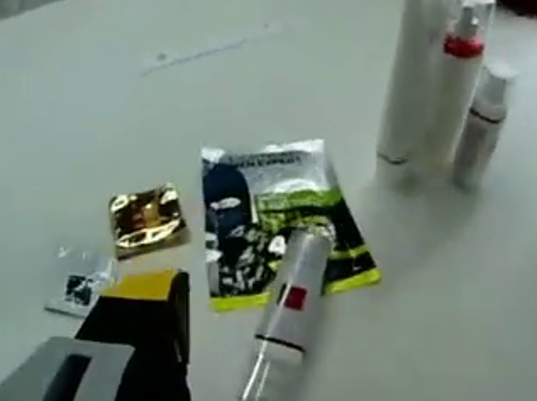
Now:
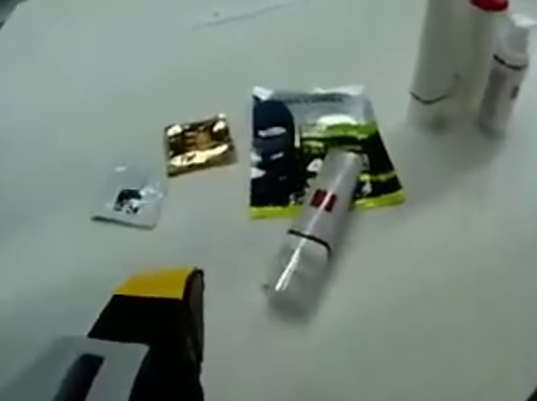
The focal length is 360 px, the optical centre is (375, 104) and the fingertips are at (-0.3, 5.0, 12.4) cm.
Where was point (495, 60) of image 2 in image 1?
[471, 113]
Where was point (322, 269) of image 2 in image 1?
[298, 372]
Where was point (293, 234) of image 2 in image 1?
[262, 339]
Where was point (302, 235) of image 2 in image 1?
[271, 340]
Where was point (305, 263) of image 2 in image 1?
[278, 369]
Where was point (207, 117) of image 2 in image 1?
[154, 187]
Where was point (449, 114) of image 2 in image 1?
[420, 171]
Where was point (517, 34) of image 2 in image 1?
[494, 84]
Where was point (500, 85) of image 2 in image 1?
[478, 141]
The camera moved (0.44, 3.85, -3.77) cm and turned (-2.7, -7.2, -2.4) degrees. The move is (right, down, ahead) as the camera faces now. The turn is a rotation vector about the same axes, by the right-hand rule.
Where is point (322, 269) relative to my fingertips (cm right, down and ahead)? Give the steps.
Same point in image 1: (298, 372)
Lens distortion: too large to triangulate
Depth ≈ 21.0 cm
Right of the camera ≈ -3.4 cm
Down from the camera ≈ 10.5 cm
Offset = (right, down, depth) - fingertips = (-3.4, 10.5, 21.0) - (-0.3, 5.0, 12.4) = (-3.1, 5.5, 8.6) cm
Between the fingers? no
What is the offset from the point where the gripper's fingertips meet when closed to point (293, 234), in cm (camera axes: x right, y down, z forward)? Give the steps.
Same point in image 1: (262, 339)
Lens distortion: too large to triangulate
Depth ≈ 20.7 cm
Right of the camera ≈ -5.0 cm
Down from the camera ≈ 8.0 cm
Offset = (right, down, depth) - fingertips = (-5.0, 8.0, 20.7) - (-0.3, 5.0, 12.4) = (-4.7, 3.0, 8.3) cm
Between the fingers? no
